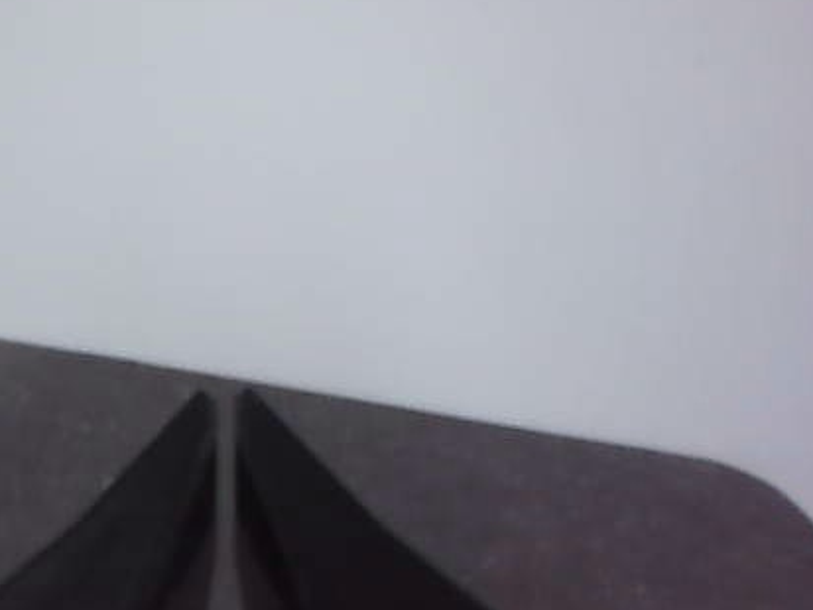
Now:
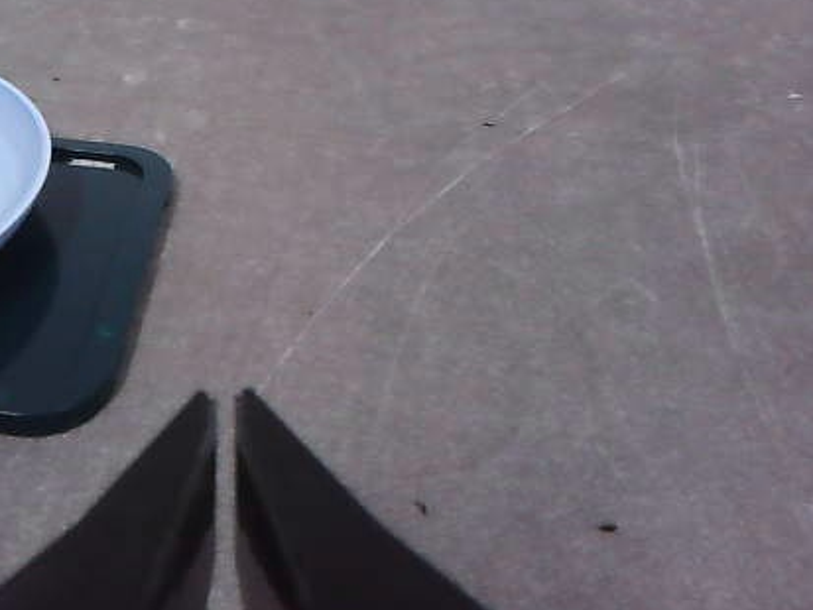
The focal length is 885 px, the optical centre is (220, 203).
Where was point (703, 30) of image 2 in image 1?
[564, 502]
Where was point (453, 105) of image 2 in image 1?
hidden
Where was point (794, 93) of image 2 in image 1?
[638, 584]
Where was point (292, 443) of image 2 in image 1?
on the gripper
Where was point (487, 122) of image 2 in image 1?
out of view
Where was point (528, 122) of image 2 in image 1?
out of view
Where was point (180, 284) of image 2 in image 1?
out of view
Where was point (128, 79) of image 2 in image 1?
hidden
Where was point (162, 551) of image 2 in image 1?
on the gripper
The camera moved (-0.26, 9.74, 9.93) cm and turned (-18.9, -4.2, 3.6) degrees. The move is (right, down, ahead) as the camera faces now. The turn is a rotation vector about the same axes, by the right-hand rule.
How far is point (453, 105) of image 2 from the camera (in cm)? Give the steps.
Match in image 1: hidden, so can't triangulate
Depth by eye ≈ 47.7 cm
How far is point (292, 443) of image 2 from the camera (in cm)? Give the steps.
Match in image 1: it moves with the camera, so can't triangulate
Depth by eye ≈ 10.2 cm
